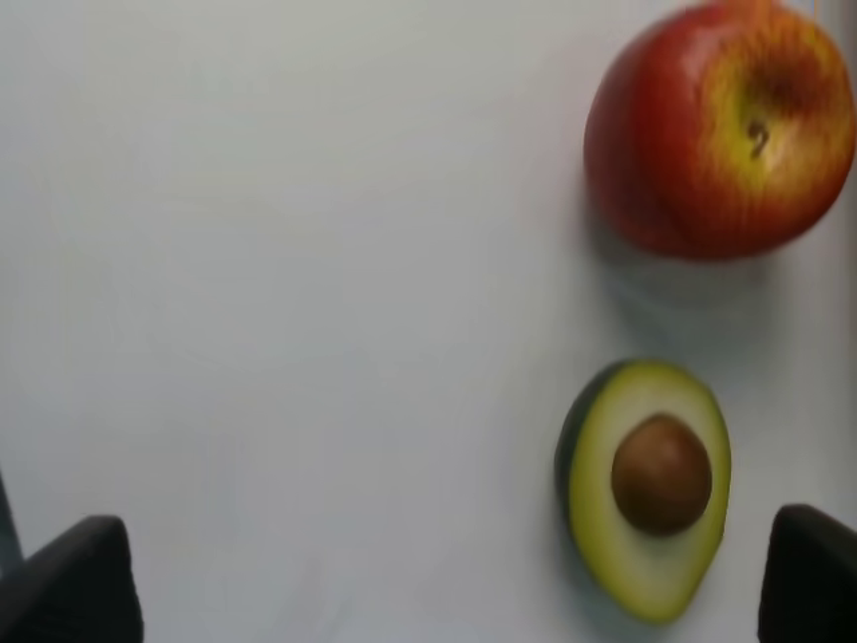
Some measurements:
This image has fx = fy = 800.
the halved avocado located at (x=648, y=489) lateral position vs fingertips ... 0.06 metres to the right
depth to the halved avocado located at (x=648, y=489) ... 0.24 metres
